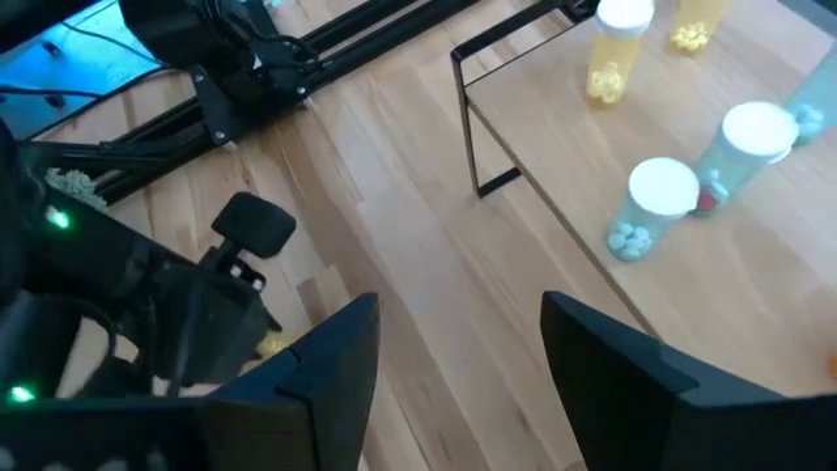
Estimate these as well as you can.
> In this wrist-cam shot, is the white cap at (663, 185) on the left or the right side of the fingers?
right
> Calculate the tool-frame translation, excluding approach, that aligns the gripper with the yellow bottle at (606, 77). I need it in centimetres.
9.2 to the right, then 5.6 up
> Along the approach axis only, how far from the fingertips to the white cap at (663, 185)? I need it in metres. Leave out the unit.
0.071
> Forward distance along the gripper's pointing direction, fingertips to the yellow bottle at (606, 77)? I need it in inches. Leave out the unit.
6.5
